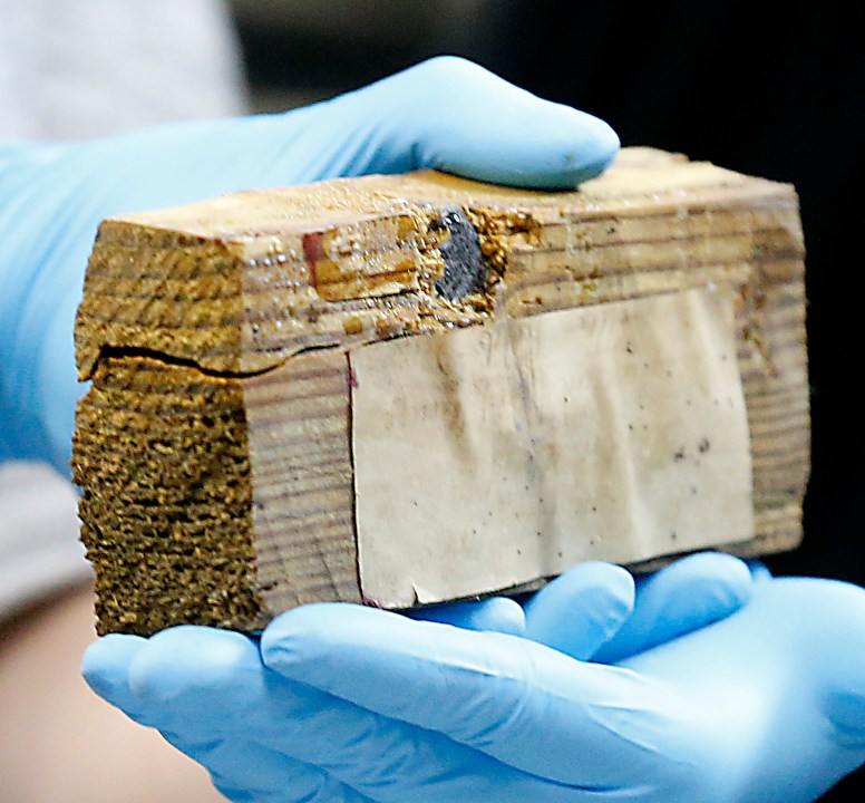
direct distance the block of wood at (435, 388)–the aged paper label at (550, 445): 3.1 cm
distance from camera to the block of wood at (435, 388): 31.3 cm
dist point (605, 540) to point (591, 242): 6.3 cm
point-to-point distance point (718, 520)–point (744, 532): 0.9 cm
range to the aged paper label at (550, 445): 32.9 cm
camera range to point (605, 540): 33.8 cm
